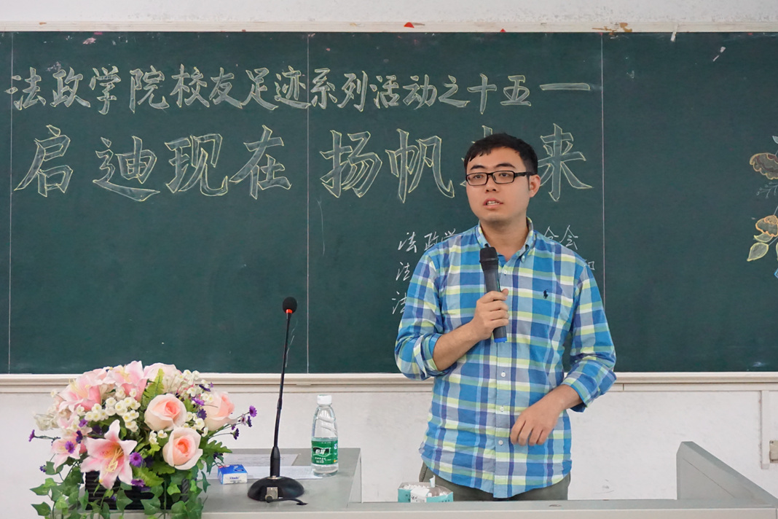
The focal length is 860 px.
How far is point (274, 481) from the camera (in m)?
1.667
